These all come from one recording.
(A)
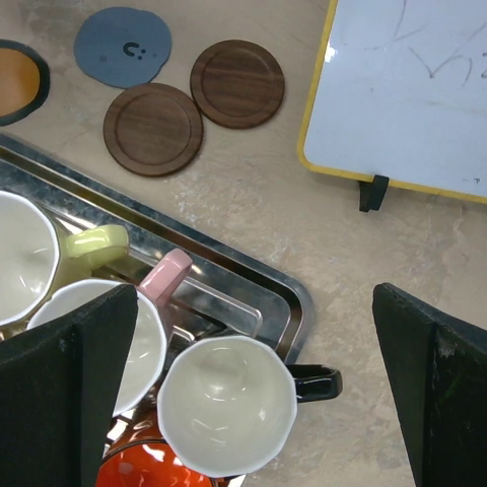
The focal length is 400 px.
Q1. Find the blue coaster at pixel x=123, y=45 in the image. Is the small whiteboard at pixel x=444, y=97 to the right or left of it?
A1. right

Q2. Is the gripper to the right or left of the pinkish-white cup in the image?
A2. right

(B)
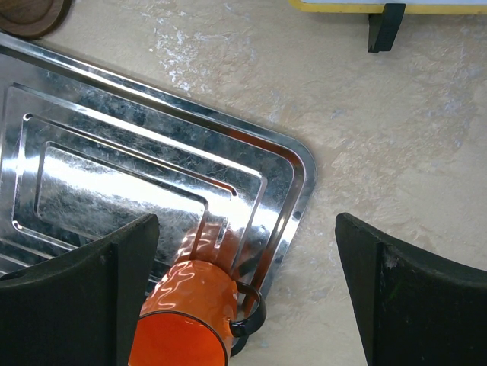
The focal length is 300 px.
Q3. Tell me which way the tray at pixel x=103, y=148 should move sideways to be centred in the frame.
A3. right

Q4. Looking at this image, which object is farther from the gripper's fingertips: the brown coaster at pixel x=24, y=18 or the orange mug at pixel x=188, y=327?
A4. the brown coaster

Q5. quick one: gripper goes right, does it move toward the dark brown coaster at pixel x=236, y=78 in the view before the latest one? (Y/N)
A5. N

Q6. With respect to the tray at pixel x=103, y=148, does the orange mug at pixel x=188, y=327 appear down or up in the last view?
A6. down

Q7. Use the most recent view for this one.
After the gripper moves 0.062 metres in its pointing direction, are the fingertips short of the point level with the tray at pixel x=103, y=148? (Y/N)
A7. Y

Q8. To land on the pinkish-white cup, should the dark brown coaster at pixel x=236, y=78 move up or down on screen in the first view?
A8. down

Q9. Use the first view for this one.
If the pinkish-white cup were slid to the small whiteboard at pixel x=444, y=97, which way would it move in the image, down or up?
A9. up

